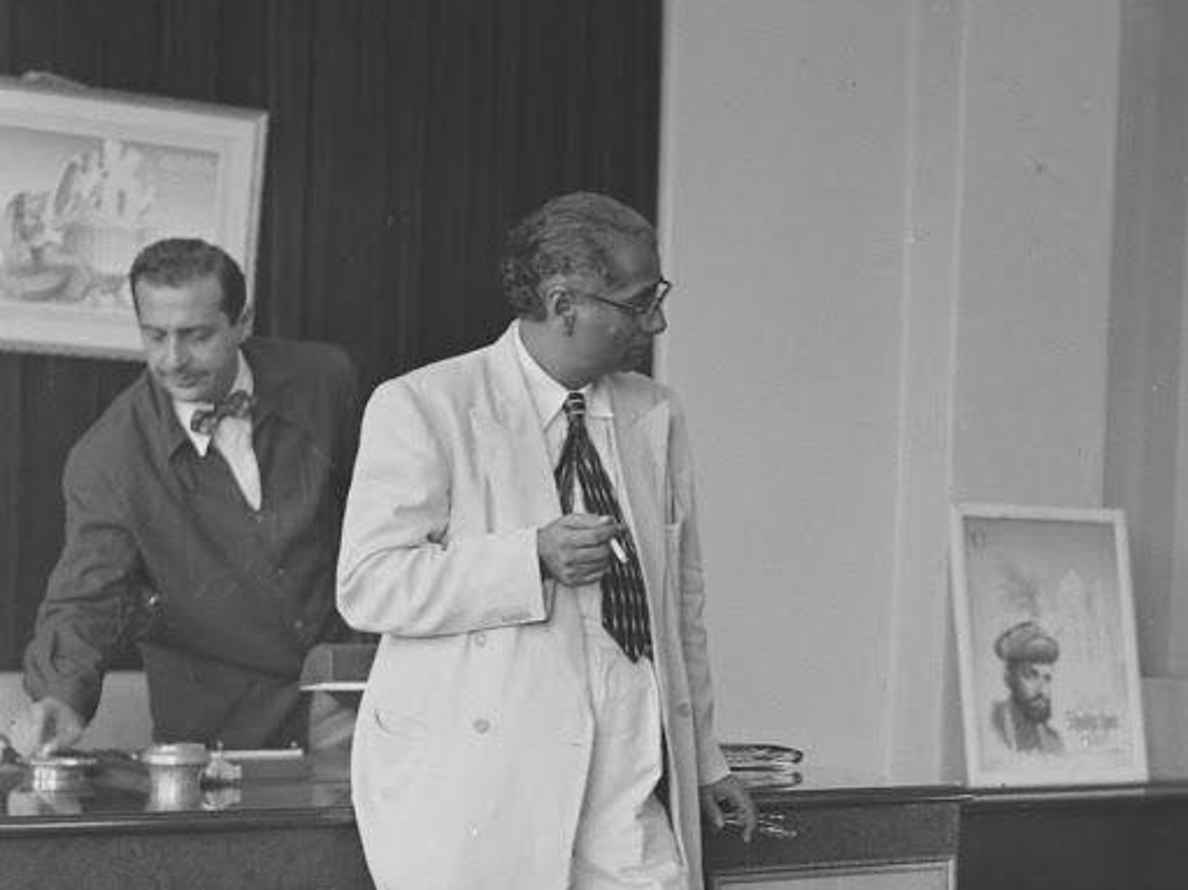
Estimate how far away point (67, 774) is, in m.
4.227
